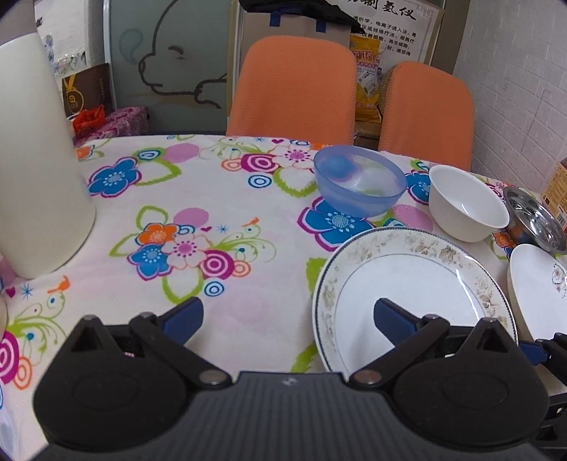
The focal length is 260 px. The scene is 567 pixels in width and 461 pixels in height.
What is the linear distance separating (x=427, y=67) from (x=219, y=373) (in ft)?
3.191

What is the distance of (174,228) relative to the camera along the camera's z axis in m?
0.232

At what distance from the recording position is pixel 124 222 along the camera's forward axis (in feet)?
0.755

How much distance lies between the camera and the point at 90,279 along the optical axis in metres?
0.178

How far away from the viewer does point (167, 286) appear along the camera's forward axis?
0.188 m

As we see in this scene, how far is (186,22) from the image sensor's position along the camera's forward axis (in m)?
0.882

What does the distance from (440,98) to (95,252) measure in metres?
0.980

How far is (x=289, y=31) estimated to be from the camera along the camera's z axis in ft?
2.575

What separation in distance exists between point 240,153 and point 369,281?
0.787 feet

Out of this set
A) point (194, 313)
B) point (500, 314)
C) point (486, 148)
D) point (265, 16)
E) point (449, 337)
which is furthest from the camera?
point (486, 148)

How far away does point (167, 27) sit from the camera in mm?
881

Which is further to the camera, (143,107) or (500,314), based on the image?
(143,107)

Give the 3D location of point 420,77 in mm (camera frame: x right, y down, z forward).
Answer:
(419, -518, 679)

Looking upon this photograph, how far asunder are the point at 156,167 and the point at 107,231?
0.387 ft

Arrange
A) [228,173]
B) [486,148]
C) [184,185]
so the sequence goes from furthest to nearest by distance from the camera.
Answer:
[486,148], [228,173], [184,185]

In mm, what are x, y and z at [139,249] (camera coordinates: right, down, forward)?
(-138, 13, 208)

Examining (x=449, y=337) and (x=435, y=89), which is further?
(x=435, y=89)

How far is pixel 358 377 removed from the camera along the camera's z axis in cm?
6.0

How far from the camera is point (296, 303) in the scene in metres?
0.193

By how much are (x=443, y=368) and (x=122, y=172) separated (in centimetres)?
37.3

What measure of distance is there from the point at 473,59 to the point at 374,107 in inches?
22.96

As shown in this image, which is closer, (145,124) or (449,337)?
(449,337)

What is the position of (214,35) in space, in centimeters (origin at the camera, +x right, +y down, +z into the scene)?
(-37.1, -95.2, 95.2)
